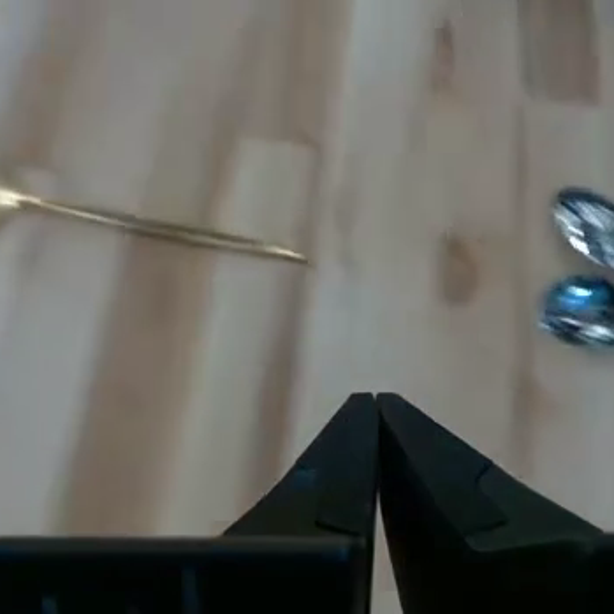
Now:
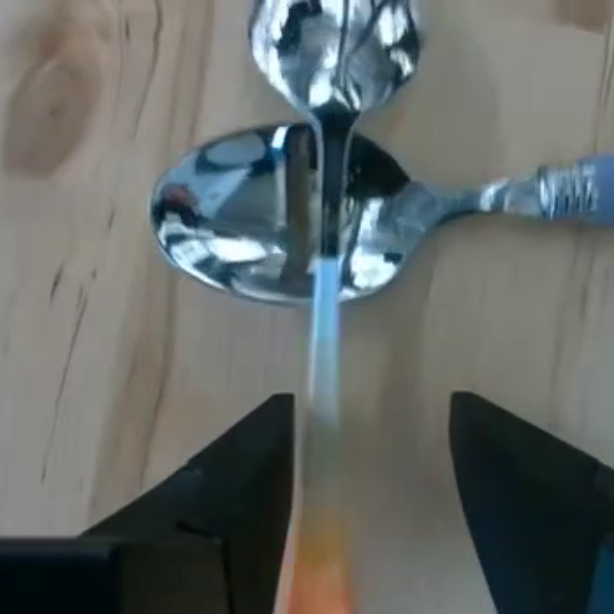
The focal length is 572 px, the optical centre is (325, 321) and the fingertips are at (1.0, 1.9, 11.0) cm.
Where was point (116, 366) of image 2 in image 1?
[512, 390]
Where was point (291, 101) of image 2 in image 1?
[599, 263]
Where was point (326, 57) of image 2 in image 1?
[603, 244]
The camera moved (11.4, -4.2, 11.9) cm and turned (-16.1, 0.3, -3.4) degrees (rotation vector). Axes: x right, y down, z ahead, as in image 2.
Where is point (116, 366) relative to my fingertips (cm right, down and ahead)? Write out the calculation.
In image 1: (512, 390)
Lens distortion: small
Corrected for the turn = (512, 390) rotated by (16.1, -0.3, 3.4) degrees = (510, 239)
Shift in x = 510 - 116 = 394 px
Pixels from centre = 510 - 325 = 185 px
Depth = (focal length * move right - pixels from centre * move ahead) / shift = (572 * 11.4 - 185 * 11.9) / 394 = (6520.8 - 2201.5) / 394 = 4319.3 / 394 = 11.0 cm
Right of the camera = (x - centre x) * depth / focal length = (116 - 325) * 11.0 / 572 = -4.0 cm
Down from the camera = (y - centre y) * depth / focal length = (366 - 321) * 11.0 / 572 = 0.9 cm
From the fingertips = (right, down, depth) - fingertips = (-4.0, 0.9, 11.0) - (1.0, 1.9, 11.0) = (-5.0, -1.0, 0.0) cm
Between the fingers? no
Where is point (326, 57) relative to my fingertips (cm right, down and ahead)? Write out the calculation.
In image 1: (603, 244)
Lens distortion: small
Corrected for the turn = (603, 244) rotated by (16.1, -0.3, 3.4) degrees = (630, 88)
Shift in x = 630 - 326 = 304 px
Pixels from centre = 630 - 325 = 305 px
Depth = (focal length * move right - pixels from centre * move ahead) / shift = (572 * 11.4 - 305 * 11.9) / 304 = (6520.8 - 3629.5) / 304 = 2891.3 / 304 = 9.5 cm
Right of the camera = (x - centre x) * depth / focal length = (326 - 325) * 9.5 / 572 = 0.0 cm
Down from the camera = (y - centre y) * depth / focal length = (57 - 321) * 9.5 / 572 = -4.4 cm
From the fingertips = (right, down, depth) - fingertips = (0.0, -4.4, 9.5) - (1.0, 1.9, 11.0) = (-1.0, -6.3, -1.5) cm
Between the fingers? no
